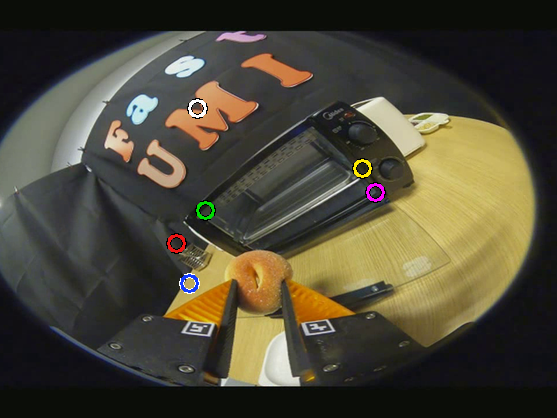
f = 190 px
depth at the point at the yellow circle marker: 24.7 cm
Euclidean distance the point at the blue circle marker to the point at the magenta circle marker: 74.9 cm
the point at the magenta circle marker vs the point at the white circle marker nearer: The point at the magenta circle marker
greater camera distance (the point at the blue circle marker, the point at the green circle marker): The point at the blue circle marker
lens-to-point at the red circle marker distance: 122.1 cm
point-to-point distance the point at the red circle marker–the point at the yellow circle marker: 134.5 cm
